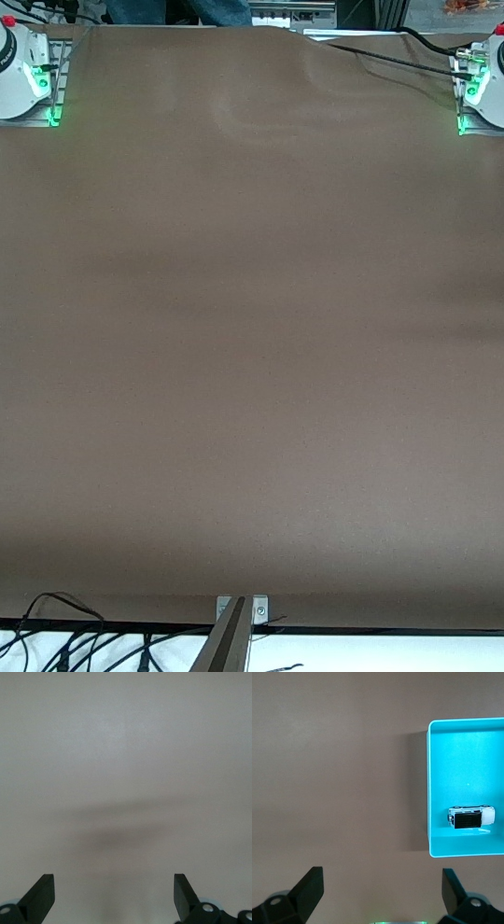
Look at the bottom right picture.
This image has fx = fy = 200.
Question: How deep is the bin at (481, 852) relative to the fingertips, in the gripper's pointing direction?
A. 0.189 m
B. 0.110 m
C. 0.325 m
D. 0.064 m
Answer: C.

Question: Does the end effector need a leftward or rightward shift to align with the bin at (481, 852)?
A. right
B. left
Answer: A.

